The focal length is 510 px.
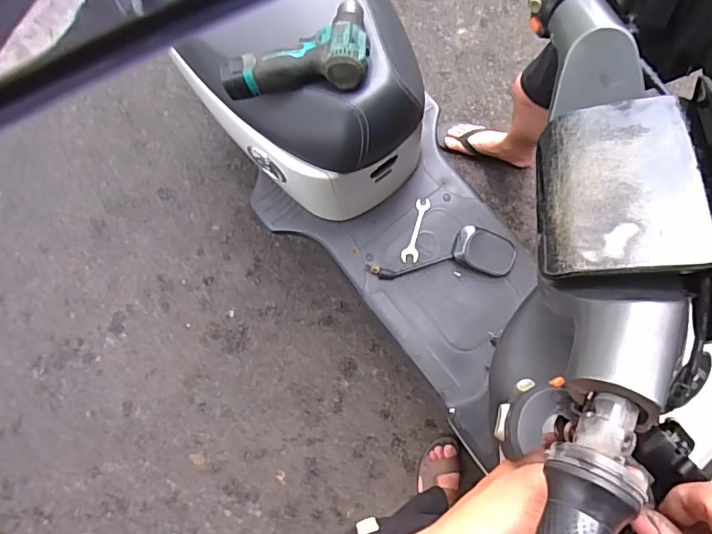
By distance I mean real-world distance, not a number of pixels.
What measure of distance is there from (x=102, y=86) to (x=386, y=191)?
102.3 centimetres

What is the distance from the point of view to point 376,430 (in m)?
1.269

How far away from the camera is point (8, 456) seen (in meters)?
1.334

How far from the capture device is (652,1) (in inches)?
24.33

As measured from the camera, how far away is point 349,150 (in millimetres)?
757

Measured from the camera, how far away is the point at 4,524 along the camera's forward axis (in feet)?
4.222

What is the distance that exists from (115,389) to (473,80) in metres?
1.262

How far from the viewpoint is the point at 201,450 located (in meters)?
1.290

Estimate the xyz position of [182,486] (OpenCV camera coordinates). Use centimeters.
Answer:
(-39.3, 50.5, 127.2)

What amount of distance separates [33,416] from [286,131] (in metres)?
1.048

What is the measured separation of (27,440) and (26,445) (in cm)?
1.7

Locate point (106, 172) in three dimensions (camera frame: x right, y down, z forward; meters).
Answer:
(-0.686, -0.269, 1.504)

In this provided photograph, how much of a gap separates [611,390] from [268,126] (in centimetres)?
63.8

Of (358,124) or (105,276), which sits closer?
(358,124)

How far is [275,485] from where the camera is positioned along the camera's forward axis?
125.8cm

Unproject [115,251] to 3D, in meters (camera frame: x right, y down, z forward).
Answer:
(-0.625, -0.046, 1.433)

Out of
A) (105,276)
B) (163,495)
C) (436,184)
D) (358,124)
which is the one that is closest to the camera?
(358,124)

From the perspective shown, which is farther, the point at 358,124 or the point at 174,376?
the point at 174,376

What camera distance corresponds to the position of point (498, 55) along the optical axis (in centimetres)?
147.6

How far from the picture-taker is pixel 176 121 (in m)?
1.568

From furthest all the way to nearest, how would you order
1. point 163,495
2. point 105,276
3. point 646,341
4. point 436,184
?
point 105,276, point 163,495, point 436,184, point 646,341

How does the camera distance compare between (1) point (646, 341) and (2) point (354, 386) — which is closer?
(1) point (646, 341)

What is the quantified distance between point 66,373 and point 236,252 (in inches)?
19.50
